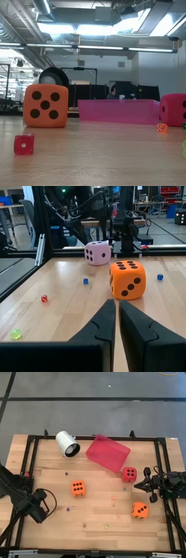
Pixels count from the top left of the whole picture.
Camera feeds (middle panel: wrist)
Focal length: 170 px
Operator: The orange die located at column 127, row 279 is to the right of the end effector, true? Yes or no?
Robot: yes
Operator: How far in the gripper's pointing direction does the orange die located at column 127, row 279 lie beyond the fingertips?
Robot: Approx. 0.275 m.
